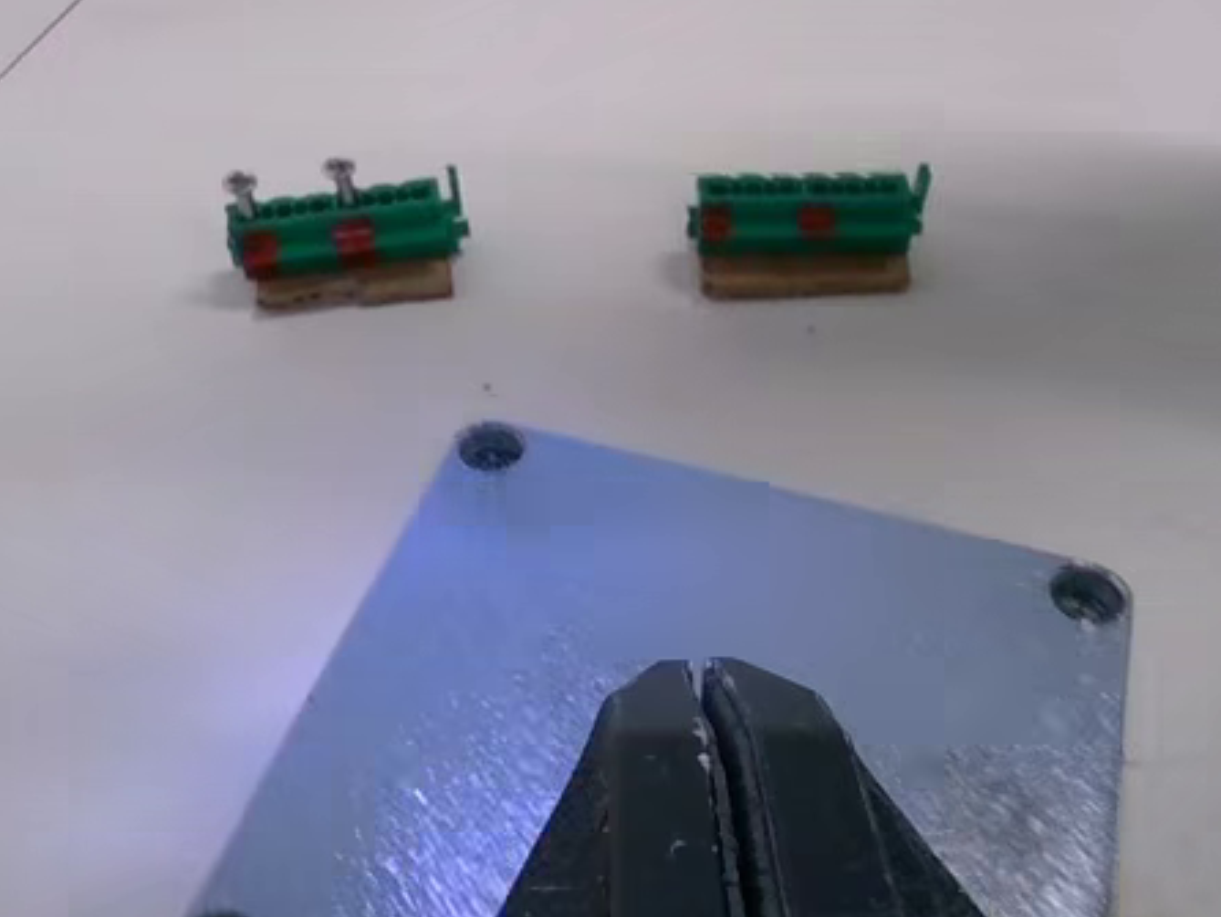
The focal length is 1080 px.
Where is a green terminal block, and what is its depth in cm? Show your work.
Pixel: (778, 236)
Endpoints: (691, 238), (921, 228)
Apparent size = √((921 - 691)² + (238 - 228)²) = 230 px
Physical size ≈ 4.7 cm
Distance = focal length × physical size / apparent size = 1080 × 4.7 / 230 = 22.1 cm
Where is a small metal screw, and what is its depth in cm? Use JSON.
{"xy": [239, 182], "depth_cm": 20.6}
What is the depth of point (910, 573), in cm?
11.3
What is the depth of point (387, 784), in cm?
10.3
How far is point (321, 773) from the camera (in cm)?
10.3
